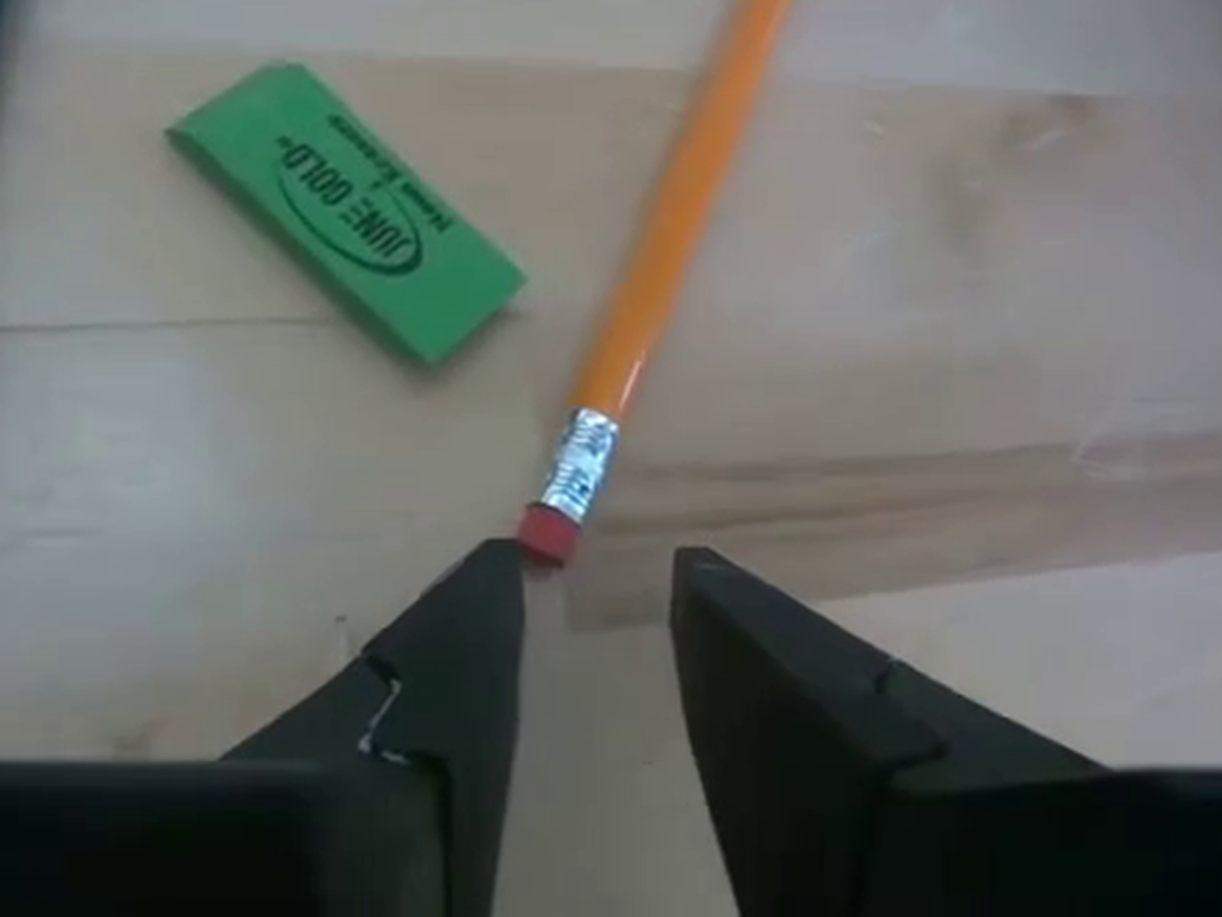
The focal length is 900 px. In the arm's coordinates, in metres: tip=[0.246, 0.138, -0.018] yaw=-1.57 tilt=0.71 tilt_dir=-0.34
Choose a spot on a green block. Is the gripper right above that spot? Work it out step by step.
Green block: at (345, 207)
Going straight down, the gripper lands at: (595, 574)
Offset right in the image ≈ -0.033 m
Offset up in the image ≈ 0.043 m
Image right, in the arm's axes = (cos(yaw), sin(yaw)) = (cos(-1.57), sin(-1.57)) = (0.001, -1.000)
Image up, in the arm's axes = (-sin(yaw), cos(yaw)) = (1.000, 0.001)
Move = offset right × image right + offset up × image up = -0.033 × (0.001, -1.000) + 0.043 × (1.000, 0.001) = (0.043, 0.033) m
Target = tip + move = (0.246, 0.138) + (0.043, 0.033) = (0.289, 0.171) m
Distance to move = √(0.043² + 0.033²) = 0.054 m
Lined up (within 0.02 m)? 0.054 ≥ 0.02, so no
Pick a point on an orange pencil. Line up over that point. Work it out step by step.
Orange pencil: at (690, 182)
Going straight down, the gripper lands at: (595, 574)
Offset right in the image ≈ 0.015 m
Offset up in the image ≈ 0.055 m
Image right, in the arm's axes = (cos(yaw), sin(yaw)) = (cos(-1.57), sin(-1.57)) = (0.001, -1.000)
Image up, in the arm's axes = (-sin(yaw), cos(yaw)) = (1.000, 0.001)
Move = offset right × image right + offset up × image up = 0.015 × (0.001, -1.000) + 0.055 × (1.000, 0.001) = (0.055, -0.015) m
Target = tip + move = (0.246, 0.138) + (0.055, -0.015) = (0.301, 0.123) m
Distance to move = √(0.055² + (-0.015)²) = 0.057 m
Lined up already (within 0.02 m)? 0.057 ≥ 0.02, so no
